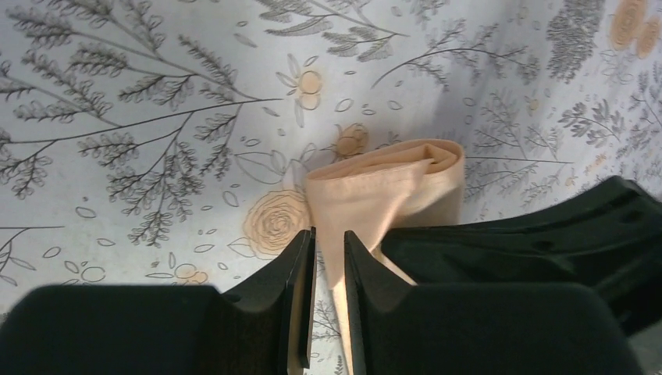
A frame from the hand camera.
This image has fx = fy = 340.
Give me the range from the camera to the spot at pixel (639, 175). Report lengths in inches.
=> 14.1 in
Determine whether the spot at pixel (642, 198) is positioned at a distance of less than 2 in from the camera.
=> No
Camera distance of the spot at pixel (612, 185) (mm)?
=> 156 mm
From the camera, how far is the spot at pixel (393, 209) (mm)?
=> 167 mm
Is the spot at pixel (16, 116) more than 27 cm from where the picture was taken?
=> No
